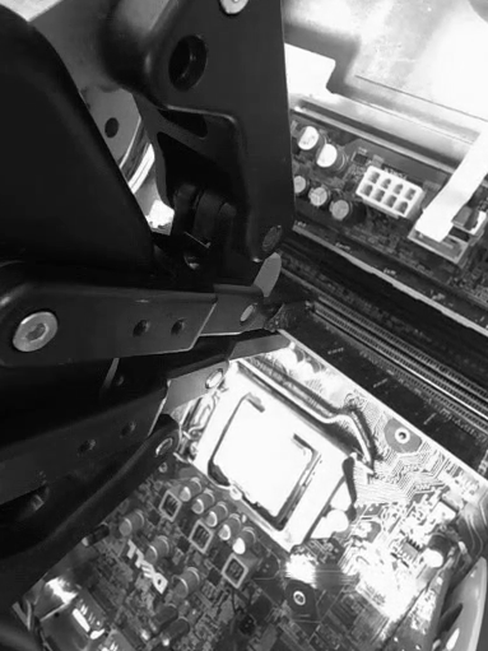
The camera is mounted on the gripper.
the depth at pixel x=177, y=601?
22.1 cm
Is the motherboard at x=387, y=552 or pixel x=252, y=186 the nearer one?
pixel x=252, y=186
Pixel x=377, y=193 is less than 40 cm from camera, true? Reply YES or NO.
YES
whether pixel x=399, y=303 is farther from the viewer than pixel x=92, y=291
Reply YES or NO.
YES
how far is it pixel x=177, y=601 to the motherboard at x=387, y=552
10.0 cm
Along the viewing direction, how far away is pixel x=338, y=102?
18.2 cm
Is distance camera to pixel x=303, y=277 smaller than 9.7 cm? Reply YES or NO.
NO
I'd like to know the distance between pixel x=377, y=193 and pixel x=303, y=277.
3.8 cm
